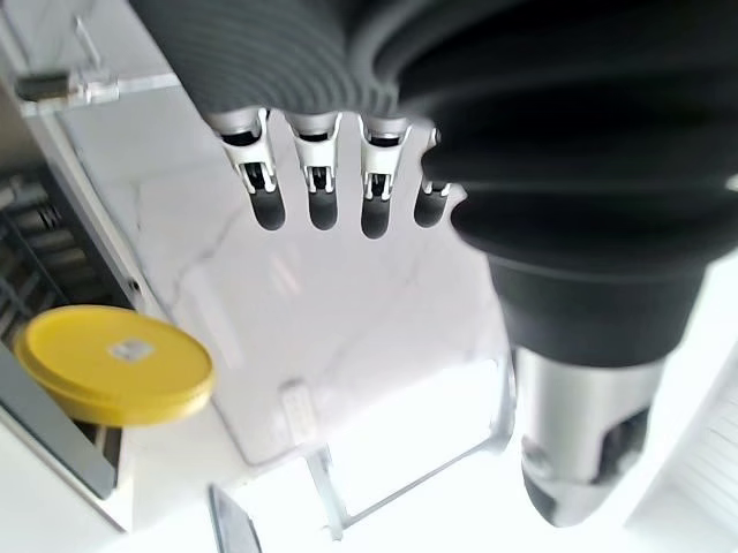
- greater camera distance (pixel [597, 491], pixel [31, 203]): pixel [31, 203]
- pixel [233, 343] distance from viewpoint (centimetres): 81.5
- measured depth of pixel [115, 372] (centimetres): 36.7
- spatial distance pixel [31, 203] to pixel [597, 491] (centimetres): 57.8
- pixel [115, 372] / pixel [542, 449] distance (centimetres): 41.8
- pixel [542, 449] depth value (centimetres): 7.8
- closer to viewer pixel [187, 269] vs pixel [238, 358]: pixel [187, 269]
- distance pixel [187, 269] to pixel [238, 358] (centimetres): 24.5
